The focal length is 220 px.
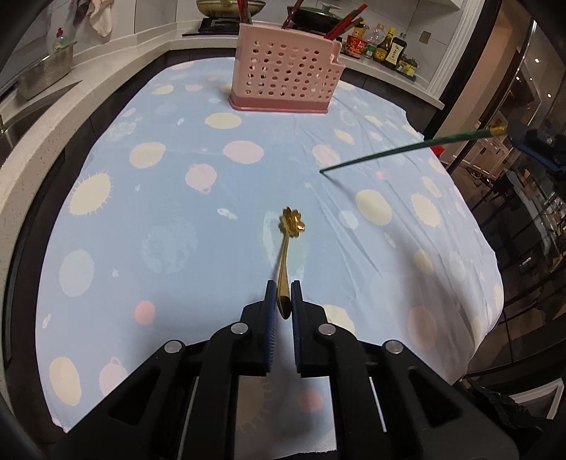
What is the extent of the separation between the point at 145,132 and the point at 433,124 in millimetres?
1364

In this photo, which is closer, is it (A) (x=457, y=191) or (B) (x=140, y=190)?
(B) (x=140, y=190)

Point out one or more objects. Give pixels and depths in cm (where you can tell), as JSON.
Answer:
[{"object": "green chopstick", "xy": [407, 149]}, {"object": "gold spoon", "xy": [291, 224], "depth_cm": 19.5}, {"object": "pink utensil basket", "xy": [287, 73], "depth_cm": 27.6}]

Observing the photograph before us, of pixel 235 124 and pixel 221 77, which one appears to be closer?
pixel 235 124

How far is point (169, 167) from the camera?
0.212 metres

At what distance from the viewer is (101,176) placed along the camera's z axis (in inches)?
7.32

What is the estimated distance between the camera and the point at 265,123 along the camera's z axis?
0.973 ft

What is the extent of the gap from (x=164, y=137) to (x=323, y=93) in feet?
0.904

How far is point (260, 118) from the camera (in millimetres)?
304

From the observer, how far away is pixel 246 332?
0.076 metres

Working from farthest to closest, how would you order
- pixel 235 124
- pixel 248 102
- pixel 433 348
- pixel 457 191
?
pixel 457 191 > pixel 248 102 > pixel 235 124 > pixel 433 348

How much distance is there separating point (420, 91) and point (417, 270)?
3.407ft

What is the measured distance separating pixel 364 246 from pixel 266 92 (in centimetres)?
27.2

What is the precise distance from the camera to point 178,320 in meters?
0.136

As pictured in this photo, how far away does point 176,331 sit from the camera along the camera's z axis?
0.430ft

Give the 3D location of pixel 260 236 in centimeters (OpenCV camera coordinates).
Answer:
(-2.0, 0.6, 19.1)

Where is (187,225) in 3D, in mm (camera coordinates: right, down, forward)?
(-85, -4, 181)

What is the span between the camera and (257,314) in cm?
9.2
